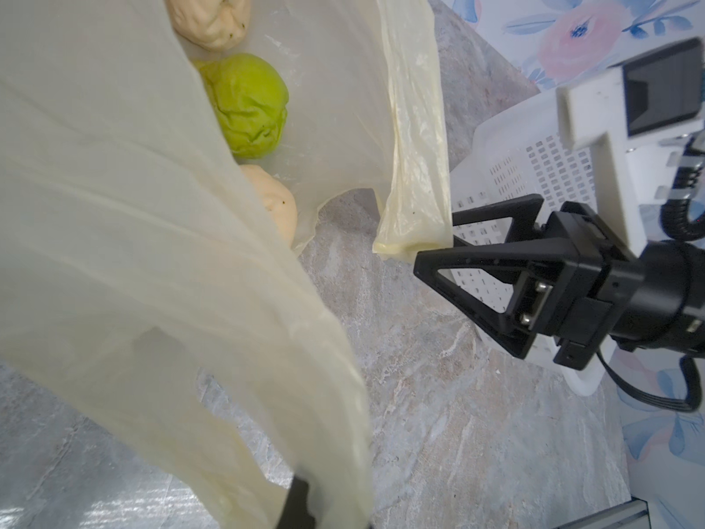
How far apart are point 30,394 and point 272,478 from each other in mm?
164

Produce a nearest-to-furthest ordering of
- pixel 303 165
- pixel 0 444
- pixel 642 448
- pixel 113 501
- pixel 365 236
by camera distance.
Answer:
pixel 0 444 < pixel 113 501 < pixel 303 165 < pixel 365 236 < pixel 642 448

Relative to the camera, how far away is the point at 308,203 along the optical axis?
0.279m

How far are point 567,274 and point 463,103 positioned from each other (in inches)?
15.22

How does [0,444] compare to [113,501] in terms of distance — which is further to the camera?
[113,501]

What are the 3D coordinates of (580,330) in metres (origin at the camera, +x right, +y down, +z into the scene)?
(0.120, 0.033, 0.170)

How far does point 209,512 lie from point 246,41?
0.345 metres

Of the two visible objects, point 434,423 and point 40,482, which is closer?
point 40,482

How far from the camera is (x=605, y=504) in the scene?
495 millimetres

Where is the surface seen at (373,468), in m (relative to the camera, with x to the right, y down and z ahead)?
(0.018, 0.176, 0.272)

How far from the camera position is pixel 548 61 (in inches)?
24.13

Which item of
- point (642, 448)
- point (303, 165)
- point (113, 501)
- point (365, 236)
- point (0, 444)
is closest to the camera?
point (0, 444)

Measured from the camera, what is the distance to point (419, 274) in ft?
0.665

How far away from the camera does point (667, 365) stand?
1.906ft

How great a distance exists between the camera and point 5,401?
144mm

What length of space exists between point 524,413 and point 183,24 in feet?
1.777

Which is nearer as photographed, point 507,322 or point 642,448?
point 507,322

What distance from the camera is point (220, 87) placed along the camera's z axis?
0.201 m

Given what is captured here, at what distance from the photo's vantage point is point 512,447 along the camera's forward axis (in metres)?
0.393

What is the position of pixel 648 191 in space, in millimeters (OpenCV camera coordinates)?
(158, -37, 177)

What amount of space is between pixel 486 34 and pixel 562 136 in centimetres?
52.0

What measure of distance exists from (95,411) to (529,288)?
26.4 cm

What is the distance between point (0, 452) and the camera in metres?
0.140
